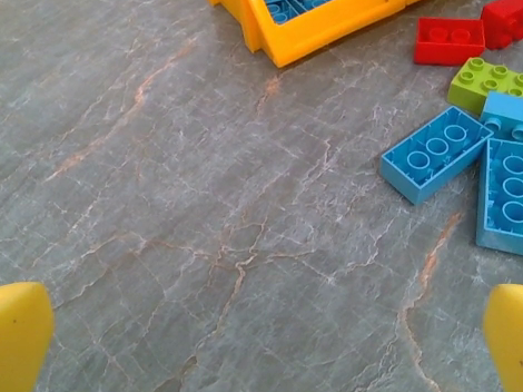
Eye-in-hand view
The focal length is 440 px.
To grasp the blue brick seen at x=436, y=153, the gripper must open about 1.4 inches.
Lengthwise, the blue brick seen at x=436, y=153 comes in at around 2.6 inches.
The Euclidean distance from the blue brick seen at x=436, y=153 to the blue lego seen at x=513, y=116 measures 2.0 inches.
